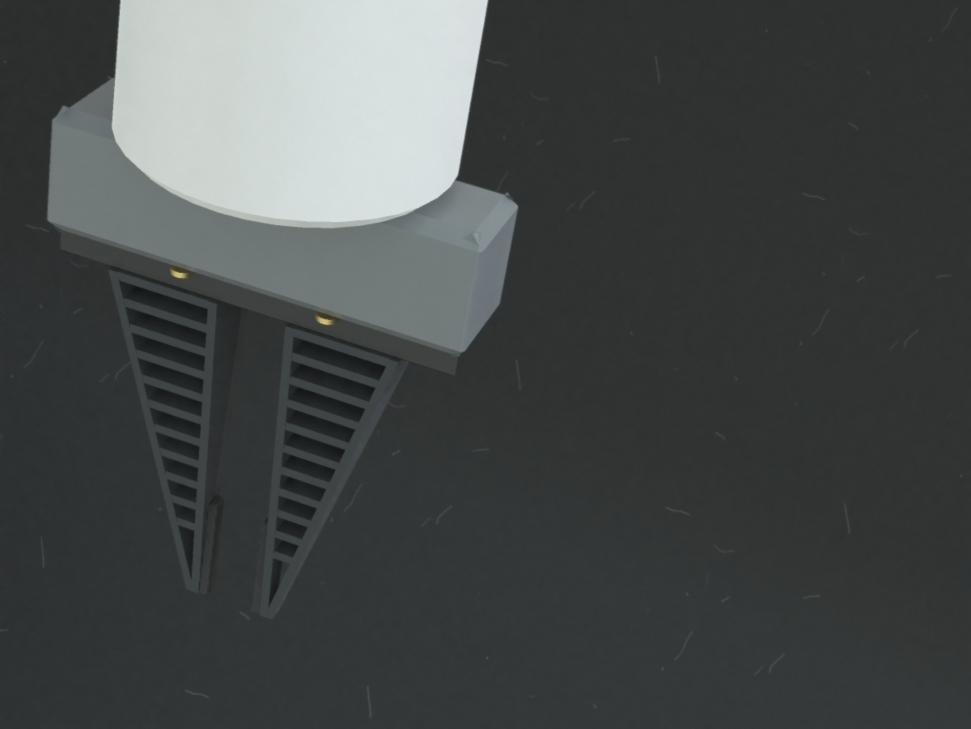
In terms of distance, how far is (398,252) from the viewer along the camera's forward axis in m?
0.397

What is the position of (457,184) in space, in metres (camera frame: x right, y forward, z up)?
(-0.006, 0.409, 0.038)

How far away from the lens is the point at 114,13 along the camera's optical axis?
1.544 meters

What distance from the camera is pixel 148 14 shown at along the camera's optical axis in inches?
14.56

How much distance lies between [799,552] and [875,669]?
0.100 m

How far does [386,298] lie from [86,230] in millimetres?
69

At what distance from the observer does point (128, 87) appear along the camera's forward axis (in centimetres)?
38.3

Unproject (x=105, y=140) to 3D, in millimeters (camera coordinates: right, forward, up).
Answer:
(-79, 408, 47)

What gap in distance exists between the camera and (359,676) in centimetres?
143.2

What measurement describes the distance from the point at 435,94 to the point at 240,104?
38 millimetres

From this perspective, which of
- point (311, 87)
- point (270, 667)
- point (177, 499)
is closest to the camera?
point (311, 87)

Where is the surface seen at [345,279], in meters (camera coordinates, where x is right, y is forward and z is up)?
(-0.029, 0.404, 0.018)

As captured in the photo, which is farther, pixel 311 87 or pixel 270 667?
pixel 270 667

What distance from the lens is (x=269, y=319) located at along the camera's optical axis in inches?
58.67

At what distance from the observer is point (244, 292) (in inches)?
16.49

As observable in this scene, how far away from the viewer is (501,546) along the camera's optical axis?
1452 millimetres

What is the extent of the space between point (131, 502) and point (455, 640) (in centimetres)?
26.2

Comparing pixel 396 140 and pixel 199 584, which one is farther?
pixel 199 584

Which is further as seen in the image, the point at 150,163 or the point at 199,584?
the point at 199,584

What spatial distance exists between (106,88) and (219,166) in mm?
61

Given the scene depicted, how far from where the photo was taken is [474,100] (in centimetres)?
152.7

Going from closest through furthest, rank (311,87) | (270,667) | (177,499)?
(311,87) < (177,499) < (270,667)

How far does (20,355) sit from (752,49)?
61.3 centimetres
